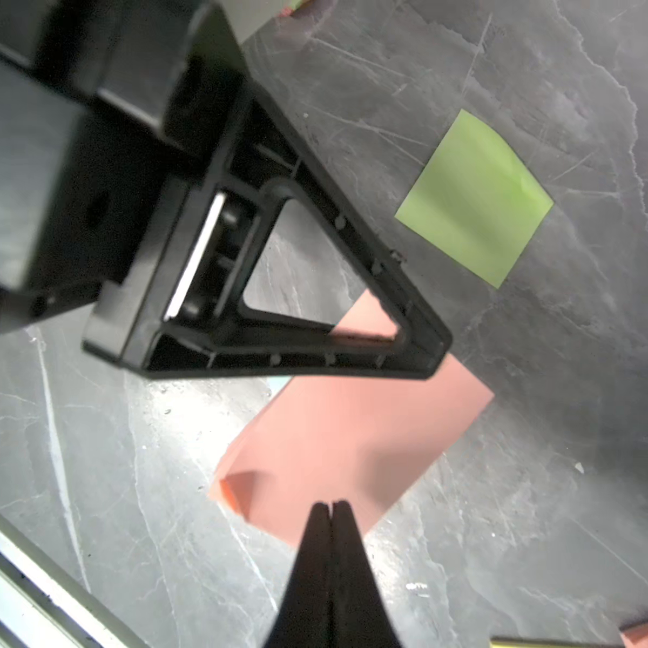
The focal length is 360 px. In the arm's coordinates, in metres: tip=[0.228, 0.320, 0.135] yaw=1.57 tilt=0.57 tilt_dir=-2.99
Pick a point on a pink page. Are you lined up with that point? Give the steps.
Pink page: pixel (345, 437)
Spot straight below the gripper: (328, 495)
Offset right in the picture ≈ 0.006 m
Offset up in the picture ≈ 0.017 m
Picture right, in the arm's axes = (cos(yaw), sin(yaw)) = (cos(1.57), sin(1.57)) = (0.001, 1.000)
Picture up, in the arm's axes = (-sin(yaw), cos(yaw)) = (-1.000, 0.001)
Move = offset right × picture right + offset up × picture up = 0.006 × (0.001, 1.000) + 0.017 × (-1.000, 0.001) = (-0.017, 0.006) m
New position = tip + move = (0.228, 0.320) + (-0.017, 0.006) = (0.211, 0.326) m
Length of the move = √((-0.017)² + 0.006²) = 0.018 m
Lined up (within 0.02 m)? 0.018 < 0.02, so yes
